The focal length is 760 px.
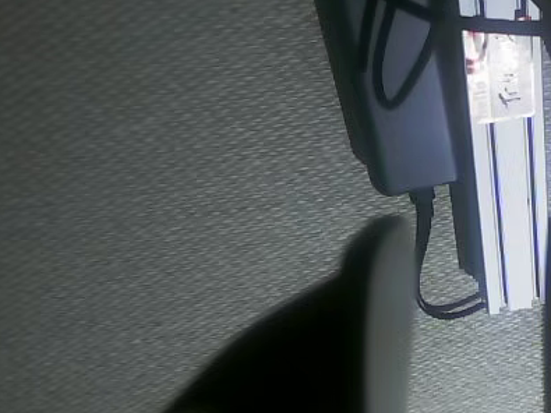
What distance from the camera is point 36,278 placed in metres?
0.729

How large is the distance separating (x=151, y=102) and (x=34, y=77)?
80 mm

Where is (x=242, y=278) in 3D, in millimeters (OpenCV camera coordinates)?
(-27, 66, 720)

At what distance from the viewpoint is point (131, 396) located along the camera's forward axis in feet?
2.578

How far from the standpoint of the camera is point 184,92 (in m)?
0.645

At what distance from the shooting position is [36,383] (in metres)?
0.781

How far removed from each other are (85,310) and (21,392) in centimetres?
11.5

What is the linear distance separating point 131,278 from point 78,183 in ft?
0.311

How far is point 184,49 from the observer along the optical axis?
2.065 ft

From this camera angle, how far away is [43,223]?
704mm

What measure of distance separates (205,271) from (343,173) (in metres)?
0.154

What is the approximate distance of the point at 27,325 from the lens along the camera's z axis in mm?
751

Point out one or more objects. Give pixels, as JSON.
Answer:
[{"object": "aluminium post", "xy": [504, 184]}, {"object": "dark power brick", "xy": [388, 73]}]

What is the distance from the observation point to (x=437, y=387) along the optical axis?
744 mm

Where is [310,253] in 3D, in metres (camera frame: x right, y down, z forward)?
(0.033, 0.042, 0.705)
